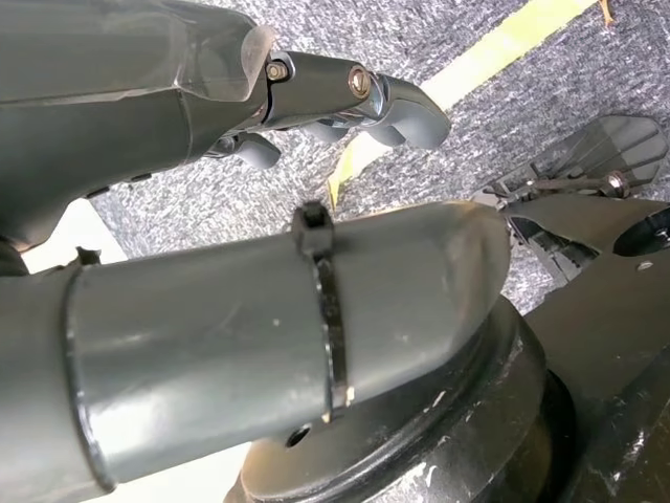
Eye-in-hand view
Q1. What's the camera depth reading for the spot at x=93, y=224? Reply in plain English.
A1. From the lens, the spot at x=93, y=224 is about 112 cm away.

Q2. What's the camera depth reading for the spot at x=599, y=408? Reply in plain English.
A2. From the lens, the spot at x=599, y=408 is about 13 cm away.

Q3. What's the camera depth reading for the spot at x=478, y=482? Reply in plain English.
A3. From the lens, the spot at x=478, y=482 is about 11 cm away.

Q4. What's the camera depth reading for the spot at x=644, y=188? Reply in plain English.
A4. From the lens, the spot at x=644, y=188 is about 53 cm away.

Q5. What's the camera depth reading for the spot at x=606, y=309? Reply in plain English.
A5. From the lens, the spot at x=606, y=309 is about 18 cm away.

